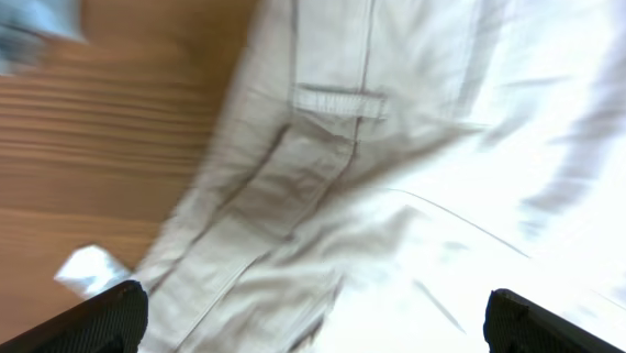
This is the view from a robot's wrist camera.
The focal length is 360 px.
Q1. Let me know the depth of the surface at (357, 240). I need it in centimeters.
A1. Approx. 24.8 cm

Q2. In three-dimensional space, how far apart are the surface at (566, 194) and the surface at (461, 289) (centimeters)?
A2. Approx. 9.6 cm

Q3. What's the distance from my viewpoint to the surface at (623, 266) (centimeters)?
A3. Approx. 24.6 cm

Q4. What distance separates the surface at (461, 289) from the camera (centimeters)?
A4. Approx. 26.0 cm

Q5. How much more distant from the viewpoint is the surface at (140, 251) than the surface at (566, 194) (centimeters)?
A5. Approx. 3.5 cm

